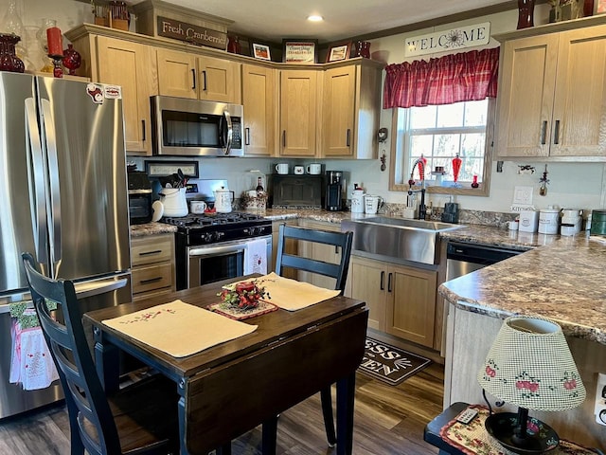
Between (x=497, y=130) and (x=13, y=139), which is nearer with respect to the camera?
(x=13, y=139)

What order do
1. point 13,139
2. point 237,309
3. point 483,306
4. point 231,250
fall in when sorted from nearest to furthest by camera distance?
point 483,306 → point 237,309 → point 13,139 → point 231,250

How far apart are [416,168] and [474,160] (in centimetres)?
53

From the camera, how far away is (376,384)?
113 inches

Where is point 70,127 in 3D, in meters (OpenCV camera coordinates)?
(-1.31, -0.56, 2.50)

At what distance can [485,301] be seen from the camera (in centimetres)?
146

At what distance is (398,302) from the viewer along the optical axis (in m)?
3.35

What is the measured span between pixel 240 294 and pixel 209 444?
0.55 m

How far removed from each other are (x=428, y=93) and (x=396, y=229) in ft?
4.25

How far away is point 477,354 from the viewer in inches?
60.6

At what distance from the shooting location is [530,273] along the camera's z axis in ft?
6.12

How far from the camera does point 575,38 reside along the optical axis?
2.71 m

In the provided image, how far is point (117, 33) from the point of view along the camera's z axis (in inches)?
123

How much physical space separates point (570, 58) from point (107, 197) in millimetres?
2957

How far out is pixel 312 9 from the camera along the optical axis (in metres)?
3.45

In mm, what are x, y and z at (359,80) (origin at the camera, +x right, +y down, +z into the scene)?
(493, -1288, 3889)

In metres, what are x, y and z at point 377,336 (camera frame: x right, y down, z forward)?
(0.60, 0.89, 3.60)

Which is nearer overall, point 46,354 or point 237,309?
point 237,309

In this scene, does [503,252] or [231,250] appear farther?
[231,250]

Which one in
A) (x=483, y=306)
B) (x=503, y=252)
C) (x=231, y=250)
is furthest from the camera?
(x=231, y=250)

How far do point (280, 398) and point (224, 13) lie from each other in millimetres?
3120

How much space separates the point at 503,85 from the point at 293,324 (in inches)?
93.8

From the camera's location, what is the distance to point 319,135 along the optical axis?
4.21 m
